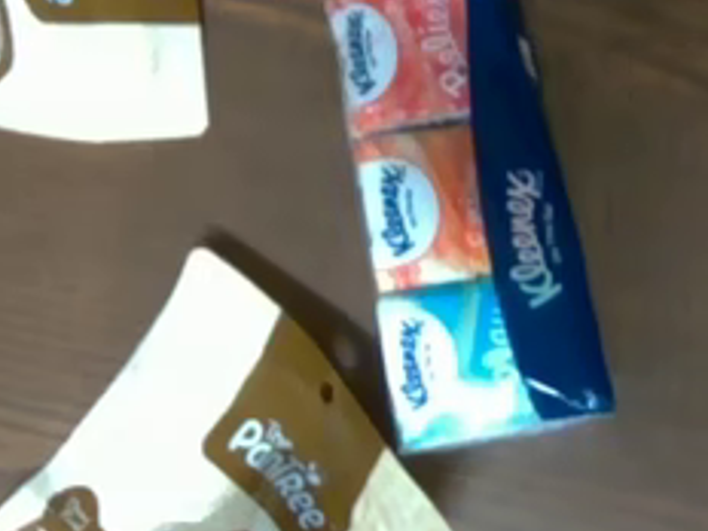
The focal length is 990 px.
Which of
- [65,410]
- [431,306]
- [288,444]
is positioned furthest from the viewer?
[65,410]

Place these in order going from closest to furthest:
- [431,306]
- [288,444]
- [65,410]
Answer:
[431,306] → [288,444] → [65,410]

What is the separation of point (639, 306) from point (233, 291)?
0.508ft

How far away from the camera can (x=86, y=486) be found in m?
0.39

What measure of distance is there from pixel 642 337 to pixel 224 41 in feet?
0.68

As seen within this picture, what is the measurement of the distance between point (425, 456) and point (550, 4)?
0.614ft

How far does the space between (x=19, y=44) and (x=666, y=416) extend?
0.29 meters

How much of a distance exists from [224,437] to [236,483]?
1.8cm

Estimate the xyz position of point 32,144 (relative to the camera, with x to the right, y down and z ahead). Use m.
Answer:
(-0.130, -0.049, 0.415)

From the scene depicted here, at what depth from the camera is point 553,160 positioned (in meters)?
0.33

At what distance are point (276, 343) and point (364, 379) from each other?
39 millimetres

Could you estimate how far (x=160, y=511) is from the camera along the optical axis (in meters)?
0.38

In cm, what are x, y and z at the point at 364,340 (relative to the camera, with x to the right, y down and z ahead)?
(0.5, 2.9, 38.7)

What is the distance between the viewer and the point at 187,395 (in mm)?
385

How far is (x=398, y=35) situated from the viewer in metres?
0.34

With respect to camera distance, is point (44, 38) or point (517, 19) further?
point (44, 38)

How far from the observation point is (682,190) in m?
0.38

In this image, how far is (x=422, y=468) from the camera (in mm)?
377

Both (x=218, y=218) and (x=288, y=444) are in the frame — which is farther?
(x=218, y=218)

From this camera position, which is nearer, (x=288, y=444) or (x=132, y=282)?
(x=288, y=444)

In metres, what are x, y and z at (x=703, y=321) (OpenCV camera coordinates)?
(0.135, 0.022, 0.372)

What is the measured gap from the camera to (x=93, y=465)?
389mm

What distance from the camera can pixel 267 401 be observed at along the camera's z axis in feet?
1.22
